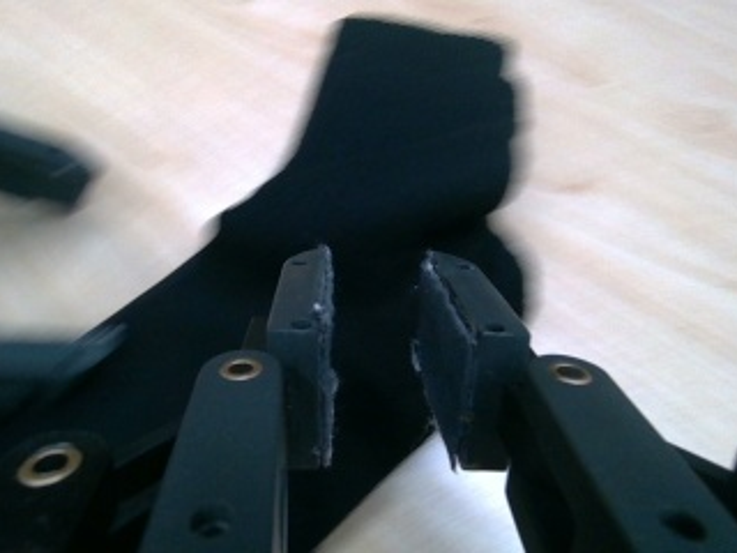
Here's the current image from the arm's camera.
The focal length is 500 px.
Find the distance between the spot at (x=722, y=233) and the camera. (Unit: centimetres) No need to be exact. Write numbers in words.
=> eighteen centimetres
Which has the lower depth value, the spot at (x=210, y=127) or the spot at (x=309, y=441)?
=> the spot at (x=309, y=441)
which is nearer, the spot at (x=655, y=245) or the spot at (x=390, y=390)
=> the spot at (x=390, y=390)
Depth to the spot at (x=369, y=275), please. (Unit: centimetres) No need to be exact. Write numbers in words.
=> fourteen centimetres
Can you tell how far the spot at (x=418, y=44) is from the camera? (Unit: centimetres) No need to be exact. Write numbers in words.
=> twenty-one centimetres
